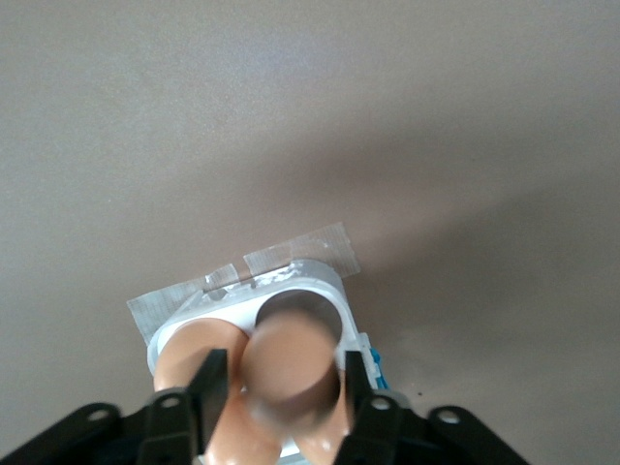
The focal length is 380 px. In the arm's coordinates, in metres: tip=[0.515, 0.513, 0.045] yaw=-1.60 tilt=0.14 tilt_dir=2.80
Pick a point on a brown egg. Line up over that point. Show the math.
Brown egg: pixel (289, 372)
Going straight down, the gripper lands at: (287, 370)
Gap right in the picture ~ 0.002 m
Gap up in the picture ~ 0.007 m
Picture right, in the arm's axes = (cos(yaw), sin(yaw)) = (cos(-1.60), sin(-1.60)) = (-0.029, -1.000)
Picture up, in the arm's axes = (-sin(yaw), cos(yaw)) = (1.000, -0.029)
Move = gap right * picture right + gap up * picture up = 0.002 * (-0.029, -1.000) + 0.007 * (1.000, -0.029) = (0.007, -0.002) m
Goal = tip + move = (0.515, 0.513) + (0.007, -0.002) = (0.522, 0.511) m
Length of the move = sqrt(0.007**2 + (-0.002)**2) = 0.007 m
Lined up before the move (within 0.02 m)? 0.007 < 0.02, so yes
